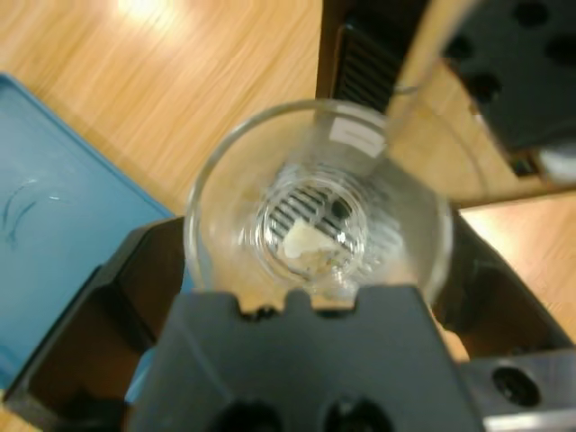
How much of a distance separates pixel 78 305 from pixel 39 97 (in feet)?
0.672

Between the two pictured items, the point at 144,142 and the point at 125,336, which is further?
the point at 144,142

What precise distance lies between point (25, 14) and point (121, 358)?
0.268m

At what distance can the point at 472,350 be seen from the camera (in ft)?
0.259

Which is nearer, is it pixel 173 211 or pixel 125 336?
pixel 125 336

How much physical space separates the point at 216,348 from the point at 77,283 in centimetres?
18.5

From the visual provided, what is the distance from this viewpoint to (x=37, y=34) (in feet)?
0.591

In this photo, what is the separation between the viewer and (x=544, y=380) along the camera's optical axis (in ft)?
0.146

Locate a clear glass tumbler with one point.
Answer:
(316,211)

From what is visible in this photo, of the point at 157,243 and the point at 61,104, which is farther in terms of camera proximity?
the point at 61,104

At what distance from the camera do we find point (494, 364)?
4.7 centimetres

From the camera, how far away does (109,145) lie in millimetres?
180

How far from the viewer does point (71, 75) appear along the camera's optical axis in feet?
0.590

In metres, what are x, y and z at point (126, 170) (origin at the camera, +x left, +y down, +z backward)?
(0.113, -0.042, -0.180)

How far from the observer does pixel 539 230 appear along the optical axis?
174 millimetres

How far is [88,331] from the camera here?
0.065m

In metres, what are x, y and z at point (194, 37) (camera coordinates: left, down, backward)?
(0.067, -0.132, -0.179)

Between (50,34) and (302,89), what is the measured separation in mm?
184

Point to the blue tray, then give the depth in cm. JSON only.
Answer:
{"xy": [53, 197], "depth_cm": 17.7}
